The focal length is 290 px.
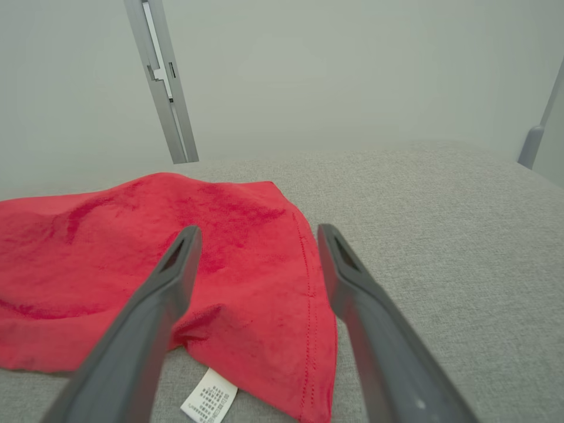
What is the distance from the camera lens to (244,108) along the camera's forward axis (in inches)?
29.20

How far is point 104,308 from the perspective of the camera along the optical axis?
0.706ft

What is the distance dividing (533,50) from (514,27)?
8.5 centimetres

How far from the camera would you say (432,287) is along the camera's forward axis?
0.773ft

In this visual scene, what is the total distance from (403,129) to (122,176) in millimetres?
710

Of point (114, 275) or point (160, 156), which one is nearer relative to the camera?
point (114, 275)

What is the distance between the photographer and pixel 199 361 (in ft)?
0.618

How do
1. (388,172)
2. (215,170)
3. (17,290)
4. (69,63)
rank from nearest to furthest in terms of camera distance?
(17,290) → (388,172) → (215,170) → (69,63)

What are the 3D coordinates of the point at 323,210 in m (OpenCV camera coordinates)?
(0.044, -0.001, 0.322)

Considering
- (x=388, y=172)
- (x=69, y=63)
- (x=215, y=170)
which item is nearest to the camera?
(x=388, y=172)

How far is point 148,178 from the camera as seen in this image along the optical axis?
299mm

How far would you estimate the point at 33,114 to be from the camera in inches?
26.93

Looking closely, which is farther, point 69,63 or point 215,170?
point 69,63

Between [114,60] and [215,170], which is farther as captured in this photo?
[114,60]

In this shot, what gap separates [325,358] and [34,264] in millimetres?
249

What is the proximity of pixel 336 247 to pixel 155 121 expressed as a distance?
77.2 centimetres

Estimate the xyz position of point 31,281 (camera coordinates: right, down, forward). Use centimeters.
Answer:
(-21.0, 6.0, 21.7)

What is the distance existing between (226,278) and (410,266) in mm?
153

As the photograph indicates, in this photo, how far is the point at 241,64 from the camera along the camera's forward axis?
0.686m

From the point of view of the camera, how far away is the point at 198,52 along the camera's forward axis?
2.171ft

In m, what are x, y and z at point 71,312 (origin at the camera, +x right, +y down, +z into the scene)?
(-0.165, 0.080, 0.208)

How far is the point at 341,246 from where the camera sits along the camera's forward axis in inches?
3.82

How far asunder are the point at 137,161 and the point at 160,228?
62.0cm
